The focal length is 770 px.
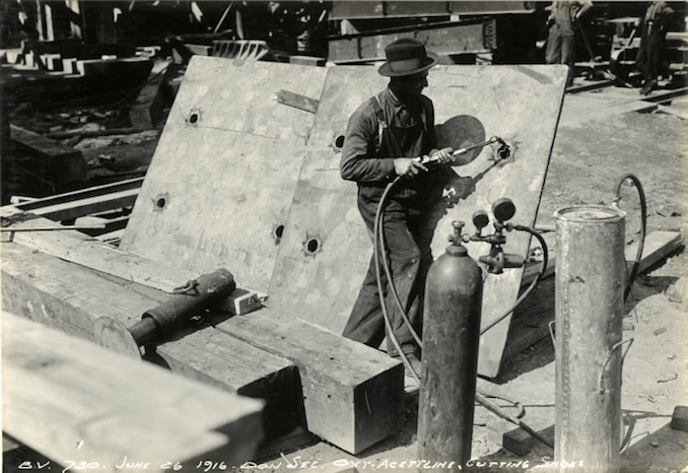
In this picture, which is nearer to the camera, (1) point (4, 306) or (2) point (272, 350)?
(2) point (272, 350)

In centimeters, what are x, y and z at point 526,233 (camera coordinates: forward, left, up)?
(443, -105, 1)

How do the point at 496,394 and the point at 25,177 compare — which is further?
the point at 25,177

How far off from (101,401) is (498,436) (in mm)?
2615

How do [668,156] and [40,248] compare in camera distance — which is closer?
[40,248]

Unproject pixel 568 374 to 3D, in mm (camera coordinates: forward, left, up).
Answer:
(3123, -915, -560)

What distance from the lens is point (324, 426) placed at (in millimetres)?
3734

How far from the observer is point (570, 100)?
12.5 meters

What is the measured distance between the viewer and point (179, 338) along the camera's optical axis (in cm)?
403

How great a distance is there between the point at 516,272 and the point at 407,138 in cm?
100

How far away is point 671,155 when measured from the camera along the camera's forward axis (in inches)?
374

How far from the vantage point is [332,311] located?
16.1 ft

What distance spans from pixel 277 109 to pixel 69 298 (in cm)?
223

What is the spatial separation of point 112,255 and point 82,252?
23 cm

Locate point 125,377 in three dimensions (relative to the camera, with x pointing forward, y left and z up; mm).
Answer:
(1635, 466, -299)

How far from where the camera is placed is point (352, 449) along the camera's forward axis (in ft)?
12.0

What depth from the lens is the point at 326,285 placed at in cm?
498

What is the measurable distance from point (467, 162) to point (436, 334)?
5.80ft

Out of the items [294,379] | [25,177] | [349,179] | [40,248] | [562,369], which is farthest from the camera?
[25,177]

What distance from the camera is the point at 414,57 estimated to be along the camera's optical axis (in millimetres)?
4320

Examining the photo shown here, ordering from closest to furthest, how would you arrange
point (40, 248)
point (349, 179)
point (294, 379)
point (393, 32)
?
point (294, 379)
point (349, 179)
point (40, 248)
point (393, 32)

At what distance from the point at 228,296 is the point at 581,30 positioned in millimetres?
11935

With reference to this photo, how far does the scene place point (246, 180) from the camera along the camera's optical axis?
5.85 meters
